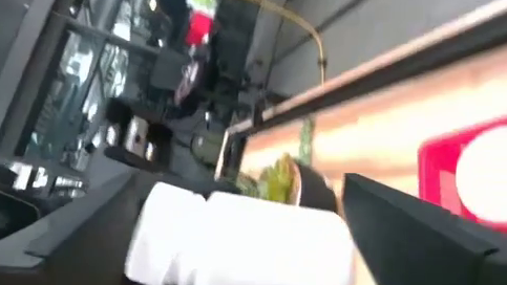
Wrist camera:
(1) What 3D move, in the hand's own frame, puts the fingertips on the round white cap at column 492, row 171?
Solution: right 12.4 centimetres, down 2.2 centimetres and forward 4.9 centimetres
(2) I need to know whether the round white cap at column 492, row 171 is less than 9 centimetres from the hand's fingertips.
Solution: no
